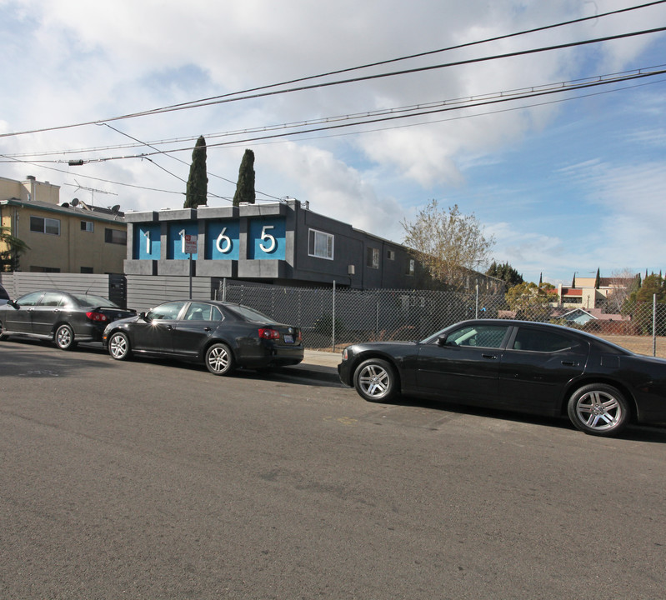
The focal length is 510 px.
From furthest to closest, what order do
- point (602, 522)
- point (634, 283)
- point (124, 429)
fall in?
point (634, 283)
point (124, 429)
point (602, 522)

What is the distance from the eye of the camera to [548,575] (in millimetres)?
2943

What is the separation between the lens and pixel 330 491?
4.01 meters

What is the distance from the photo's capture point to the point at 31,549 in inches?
117

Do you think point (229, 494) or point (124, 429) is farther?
point (124, 429)

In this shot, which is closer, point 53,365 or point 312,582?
point 312,582

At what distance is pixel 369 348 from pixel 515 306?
52.2 ft

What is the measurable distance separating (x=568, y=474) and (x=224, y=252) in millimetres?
20679

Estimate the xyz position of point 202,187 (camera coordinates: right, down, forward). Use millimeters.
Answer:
(-8815, -7600, 34719)

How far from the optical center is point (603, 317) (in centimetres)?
3017

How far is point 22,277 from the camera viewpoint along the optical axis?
2252cm

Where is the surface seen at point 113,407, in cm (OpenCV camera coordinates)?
(-276, 135, 645)

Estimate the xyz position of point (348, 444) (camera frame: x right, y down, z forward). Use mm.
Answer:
(165, 1505, 5328)

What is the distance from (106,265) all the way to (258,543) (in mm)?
34441

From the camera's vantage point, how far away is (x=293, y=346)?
32.8 ft

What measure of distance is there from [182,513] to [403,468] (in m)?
2.02

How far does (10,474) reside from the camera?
4066mm

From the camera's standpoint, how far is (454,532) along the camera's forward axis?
3418mm

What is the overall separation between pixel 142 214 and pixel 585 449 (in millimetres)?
23915

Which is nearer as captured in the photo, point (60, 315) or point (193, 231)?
point (60, 315)

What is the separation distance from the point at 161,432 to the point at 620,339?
2049 centimetres

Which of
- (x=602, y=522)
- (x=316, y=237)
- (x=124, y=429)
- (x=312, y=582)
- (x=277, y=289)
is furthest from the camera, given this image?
(x=316, y=237)

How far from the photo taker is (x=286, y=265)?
22.2m
